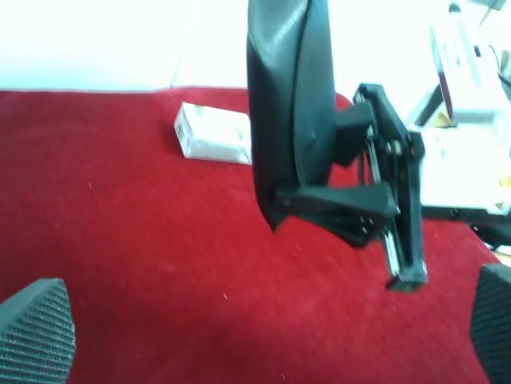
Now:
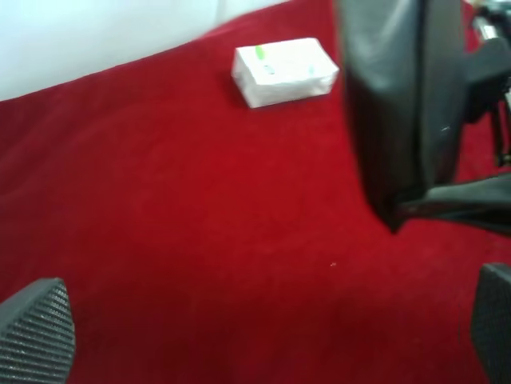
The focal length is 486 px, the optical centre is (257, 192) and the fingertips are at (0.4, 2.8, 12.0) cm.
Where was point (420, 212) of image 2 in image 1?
[292, 207]
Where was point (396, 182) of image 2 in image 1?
[278, 175]
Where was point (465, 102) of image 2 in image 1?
[333, 139]
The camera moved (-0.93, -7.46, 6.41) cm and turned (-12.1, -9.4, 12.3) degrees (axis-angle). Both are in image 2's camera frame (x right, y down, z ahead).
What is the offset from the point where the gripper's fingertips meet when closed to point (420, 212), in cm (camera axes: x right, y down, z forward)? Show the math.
In image 1: (292, 207)
Lens distortion: small
Without the rotation = (292, 207) rotated by (12.1, 9.4, -12.3) degrees = (366, 86)
Disparity in y = 86 − 212 = -126 px
Pixels from centre = 86 − 192 = -106 px
Depth = (focal length × move down − pixels from centre × move ahead) / disparity = (486 × (-7.46) − (-106) × 6.41) / (-126) = (-3625.56 − (-679.46)) / (-126) = -2946.1 / (-126) = 23.4 cm
Right of the camera = (x − centre x) × depth / focal length = (420 − 257) × 23.4 / 486 = 7.8 cm
Down from the camera = (y − centre y) × depth / focal length = (212 − 192) × 23.4 / 486 = 1.0 cm
From the fingertips = (right, down, depth) − fingertips = (7.8, 1.0, 23.4) − (0.4, 2.8, 12.0) = (7.4, -1.8, 11.4) cm
Between the fingers? no
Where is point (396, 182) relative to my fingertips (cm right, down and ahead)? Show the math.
In image 1: (278, 175)
Lens distortion: small
Without the rotation = (278, 175) rotated by (12.1, 9.4, -12.3) degrees = (345, 56)
Disparity in y = 56 − 182 = -126 px
Pixels from centre = 56 − 192 = -136 px
Depth = (focal length × move down − pixels from centre × move ahead) / disparity = (486 × (-7.46) − (-136) × 6.41) / (-126) = (-3625.56 − (-871.76)) / (-126) = -2753.8 / (-126) = 21.9 cm
Right of the camera = (x − centre x) × depth / focal length = (396 − 257) × 21.9 / 486 = 6.3 cm
Down from the camera = (y − centre y) × depth / focal length = (182 − 192) × 21.9 / 486 = -0.5 cm
From the fingertips = (right, down, depth) − fingertips = (6.3, -0.5, 21.9) − (0.4, 2.8, 12.0) = (5.9, -3.3, 9.9) cm
Between the fingers? no
